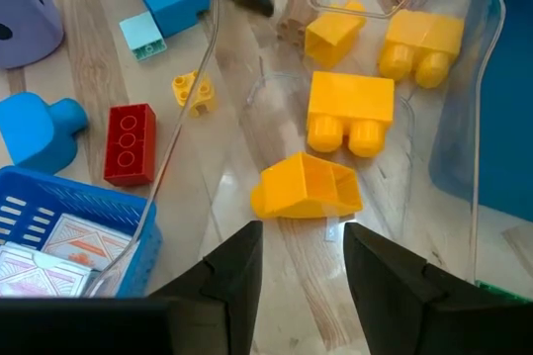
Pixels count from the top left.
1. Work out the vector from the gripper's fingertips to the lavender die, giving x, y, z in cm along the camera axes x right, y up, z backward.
(-24.3, 15.1, -16.8)
